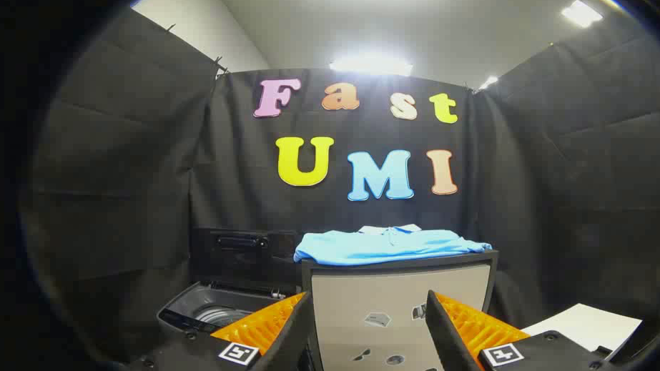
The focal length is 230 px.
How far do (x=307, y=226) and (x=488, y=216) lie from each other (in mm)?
948

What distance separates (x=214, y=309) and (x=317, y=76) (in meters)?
1.528

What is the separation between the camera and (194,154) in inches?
45.25

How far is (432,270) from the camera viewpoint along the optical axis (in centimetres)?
36.0

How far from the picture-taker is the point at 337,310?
36.4cm

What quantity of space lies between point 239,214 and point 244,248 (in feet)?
1.812

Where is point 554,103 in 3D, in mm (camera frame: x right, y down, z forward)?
(911, -452, 586)

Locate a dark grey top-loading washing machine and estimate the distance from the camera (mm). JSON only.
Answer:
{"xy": [212, 309], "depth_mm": 622}

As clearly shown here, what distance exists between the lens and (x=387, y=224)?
1.170 m

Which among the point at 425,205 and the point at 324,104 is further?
the point at 324,104

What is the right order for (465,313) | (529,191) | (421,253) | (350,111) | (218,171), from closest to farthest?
(465,313), (421,253), (529,191), (218,171), (350,111)

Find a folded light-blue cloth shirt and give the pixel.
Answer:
(388, 245)

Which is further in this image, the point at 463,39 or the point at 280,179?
the point at 463,39

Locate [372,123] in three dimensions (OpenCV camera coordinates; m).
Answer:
(0.234, -0.416, 1.296)

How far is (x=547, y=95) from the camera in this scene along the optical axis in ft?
2.031

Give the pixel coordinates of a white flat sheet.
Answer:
(588, 327)

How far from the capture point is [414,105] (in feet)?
4.294

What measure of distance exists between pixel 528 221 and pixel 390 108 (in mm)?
1049

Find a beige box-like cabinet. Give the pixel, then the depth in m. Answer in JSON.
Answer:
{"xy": [399, 338], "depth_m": 0.359}

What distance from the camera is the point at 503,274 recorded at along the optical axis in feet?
2.677

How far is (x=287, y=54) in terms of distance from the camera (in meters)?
2.590
